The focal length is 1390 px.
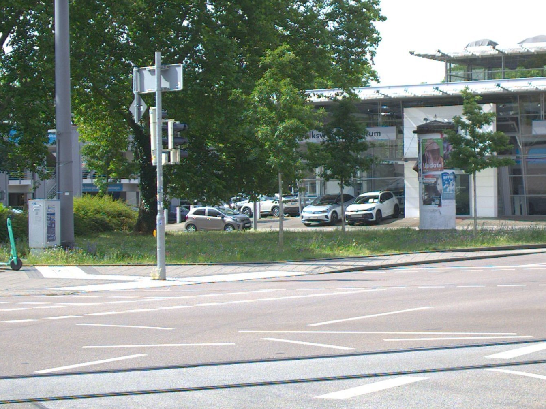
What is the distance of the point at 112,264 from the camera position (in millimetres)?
31004

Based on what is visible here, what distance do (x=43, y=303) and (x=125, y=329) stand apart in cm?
589

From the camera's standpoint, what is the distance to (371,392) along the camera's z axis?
1068 cm

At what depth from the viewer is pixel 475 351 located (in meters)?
13.5

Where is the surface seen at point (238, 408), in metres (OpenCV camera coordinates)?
(-0.25, 1.44, 9.83)

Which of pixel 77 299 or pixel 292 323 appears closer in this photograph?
pixel 292 323

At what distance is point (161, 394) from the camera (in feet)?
35.5

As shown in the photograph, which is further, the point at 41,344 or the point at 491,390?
the point at 41,344

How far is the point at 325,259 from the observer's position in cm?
3337

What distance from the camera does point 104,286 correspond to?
2604cm

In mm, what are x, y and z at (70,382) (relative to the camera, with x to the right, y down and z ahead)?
(-1692, 1479, 11631)

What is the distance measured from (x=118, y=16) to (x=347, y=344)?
1497 inches

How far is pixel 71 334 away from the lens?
51.0 ft

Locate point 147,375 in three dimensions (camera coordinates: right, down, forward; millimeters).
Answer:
(-1074, 1459, 11927)

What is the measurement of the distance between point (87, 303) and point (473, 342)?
27.6 feet

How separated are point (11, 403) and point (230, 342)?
4.29 m

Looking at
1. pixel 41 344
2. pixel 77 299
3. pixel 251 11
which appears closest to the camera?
pixel 41 344

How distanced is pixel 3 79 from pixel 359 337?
3572 centimetres

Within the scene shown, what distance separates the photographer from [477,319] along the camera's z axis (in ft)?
54.1

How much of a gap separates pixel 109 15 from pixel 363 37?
413 inches

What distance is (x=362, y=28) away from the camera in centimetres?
5356

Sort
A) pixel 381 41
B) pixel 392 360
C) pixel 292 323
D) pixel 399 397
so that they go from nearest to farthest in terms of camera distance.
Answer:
pixel 399 397
pixel 392 360
pixel 292 323
pixel 381 41

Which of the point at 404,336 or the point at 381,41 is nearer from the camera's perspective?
the point at 404,336
